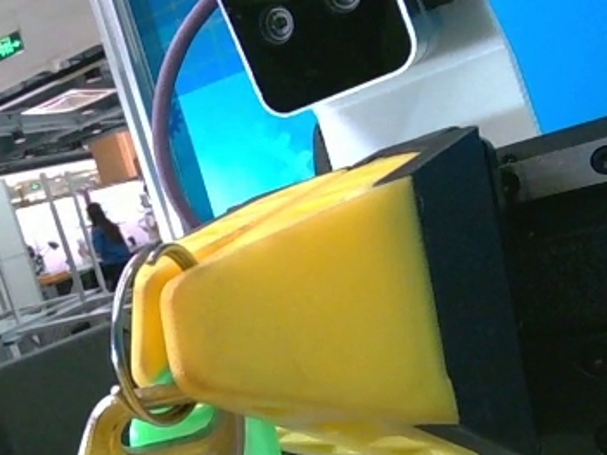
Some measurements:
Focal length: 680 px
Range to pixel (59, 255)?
466.3 centimeters
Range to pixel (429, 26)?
15.8 centimeters
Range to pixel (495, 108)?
16.6 centimeters
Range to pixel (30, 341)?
368.4 centimeters
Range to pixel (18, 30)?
395.1 centimeters
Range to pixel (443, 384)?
9.3 centimeters
